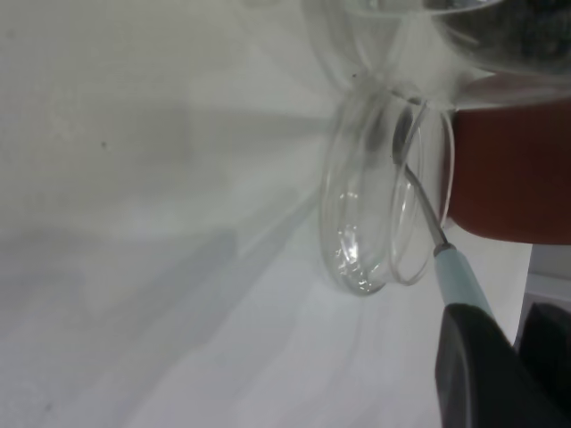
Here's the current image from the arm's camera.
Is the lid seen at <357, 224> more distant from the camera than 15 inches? no
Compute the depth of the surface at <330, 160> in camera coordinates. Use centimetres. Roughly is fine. 19 centimetres
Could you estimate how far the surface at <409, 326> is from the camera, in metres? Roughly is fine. 0.31 metres
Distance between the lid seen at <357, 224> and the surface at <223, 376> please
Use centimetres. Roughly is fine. 9 centimetres
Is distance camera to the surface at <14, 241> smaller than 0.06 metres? no
